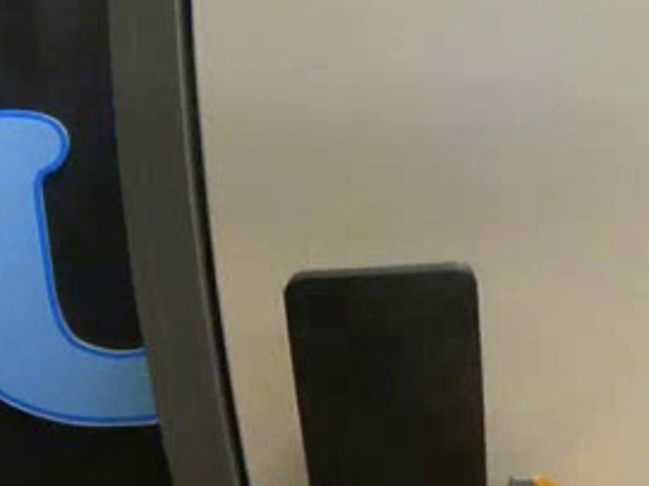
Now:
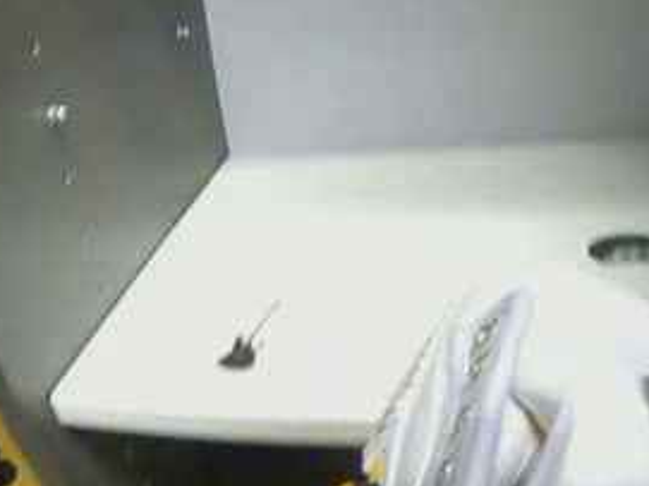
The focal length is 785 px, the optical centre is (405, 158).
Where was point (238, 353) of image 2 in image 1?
out of view
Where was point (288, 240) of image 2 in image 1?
out of view
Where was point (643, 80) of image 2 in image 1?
out of view
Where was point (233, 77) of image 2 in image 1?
hidden
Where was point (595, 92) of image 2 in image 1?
hidden
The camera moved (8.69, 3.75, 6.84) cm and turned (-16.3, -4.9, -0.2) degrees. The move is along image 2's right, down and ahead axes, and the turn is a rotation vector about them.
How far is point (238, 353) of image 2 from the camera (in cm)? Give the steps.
Match in image 1: out of view, so can't triangulate
Depth ≈ 29.6 cm
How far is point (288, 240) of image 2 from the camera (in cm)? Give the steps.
Match in image 1: out of view, so can't triangulate
Depth ≈ 39.6 cm
